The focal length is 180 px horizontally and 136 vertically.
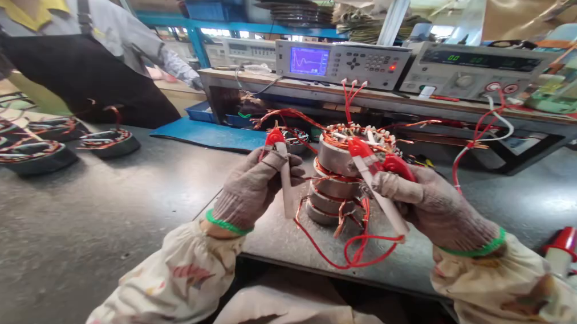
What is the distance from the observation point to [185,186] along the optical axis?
0.571 m

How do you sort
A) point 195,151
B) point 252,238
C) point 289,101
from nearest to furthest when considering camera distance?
1. point 252,238
2. point 195,151
3. point 289,101

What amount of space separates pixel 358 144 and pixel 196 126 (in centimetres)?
79.1

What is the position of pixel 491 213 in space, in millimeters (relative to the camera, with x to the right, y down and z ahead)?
(564, 191, 452)

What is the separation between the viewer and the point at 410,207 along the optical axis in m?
0.172

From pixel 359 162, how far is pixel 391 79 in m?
0.484

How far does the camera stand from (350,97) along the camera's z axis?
0.474m

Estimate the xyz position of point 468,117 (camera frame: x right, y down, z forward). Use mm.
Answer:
(539, -176, 461)

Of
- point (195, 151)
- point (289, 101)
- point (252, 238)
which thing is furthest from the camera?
point (289, 101)

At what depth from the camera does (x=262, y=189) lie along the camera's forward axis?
0.212 meters

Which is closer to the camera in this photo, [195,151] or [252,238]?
[252,238]

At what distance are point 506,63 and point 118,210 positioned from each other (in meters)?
1.090

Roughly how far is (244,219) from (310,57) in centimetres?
60.0

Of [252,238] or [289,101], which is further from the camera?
[289,101]

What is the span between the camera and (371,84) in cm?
50.2

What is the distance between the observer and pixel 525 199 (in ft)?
1.617

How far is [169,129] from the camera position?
0.773 m

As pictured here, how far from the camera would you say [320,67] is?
1.700 feet

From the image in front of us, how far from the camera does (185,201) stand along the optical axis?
0.507 metres

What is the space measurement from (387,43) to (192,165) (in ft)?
3.376

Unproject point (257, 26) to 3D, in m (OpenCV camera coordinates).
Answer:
(-0.231, -1.343, 1.255)

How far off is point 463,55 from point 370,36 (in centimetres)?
87.9
